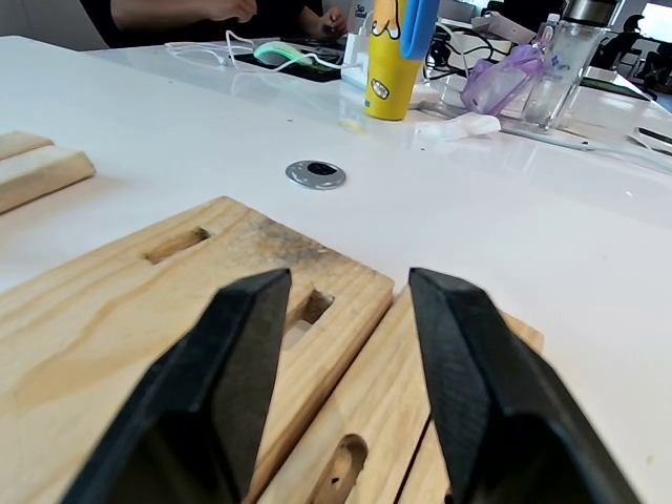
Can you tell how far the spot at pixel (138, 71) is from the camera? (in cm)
50.5
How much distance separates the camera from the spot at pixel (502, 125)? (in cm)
52.6
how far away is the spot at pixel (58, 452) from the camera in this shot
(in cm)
9.5
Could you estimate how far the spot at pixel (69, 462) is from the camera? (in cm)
9.3
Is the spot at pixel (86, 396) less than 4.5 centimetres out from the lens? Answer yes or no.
no
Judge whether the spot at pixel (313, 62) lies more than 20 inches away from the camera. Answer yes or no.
yes
